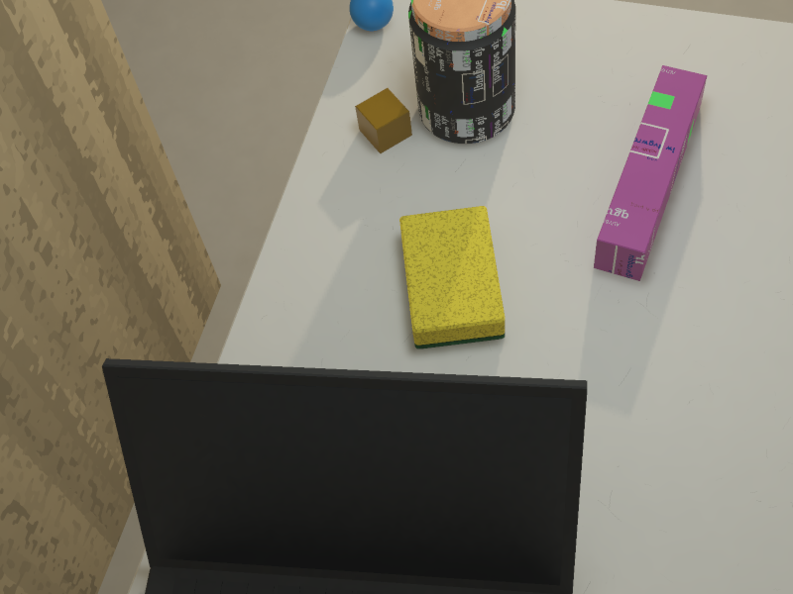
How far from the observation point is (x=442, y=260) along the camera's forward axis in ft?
3.03

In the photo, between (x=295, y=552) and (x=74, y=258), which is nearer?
(x=295, y=552)

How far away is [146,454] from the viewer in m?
0.77

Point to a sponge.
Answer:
(452, 277)

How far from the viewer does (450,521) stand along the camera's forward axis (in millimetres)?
767

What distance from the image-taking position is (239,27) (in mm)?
2157

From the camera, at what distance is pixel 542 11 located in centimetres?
109.4

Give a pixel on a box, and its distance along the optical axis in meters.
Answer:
[649, 173], 0.933 meters

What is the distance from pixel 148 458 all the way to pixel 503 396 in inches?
9.73

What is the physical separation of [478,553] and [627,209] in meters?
0.31

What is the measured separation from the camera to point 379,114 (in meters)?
1.00

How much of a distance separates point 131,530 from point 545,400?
110.9 centimetres

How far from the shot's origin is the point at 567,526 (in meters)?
0.76

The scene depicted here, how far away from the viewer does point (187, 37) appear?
84.87 inches

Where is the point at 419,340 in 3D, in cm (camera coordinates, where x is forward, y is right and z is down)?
(90.4, 1.8, 3.4)

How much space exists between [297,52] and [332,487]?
4.838 ft

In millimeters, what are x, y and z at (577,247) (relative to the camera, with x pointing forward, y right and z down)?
(954, 151, -41)

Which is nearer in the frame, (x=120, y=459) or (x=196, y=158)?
(x=120, y=459)

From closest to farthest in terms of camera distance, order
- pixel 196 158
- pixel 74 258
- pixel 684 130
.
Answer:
pixel 684 130 → pixel 74 258 → pixel 196 158
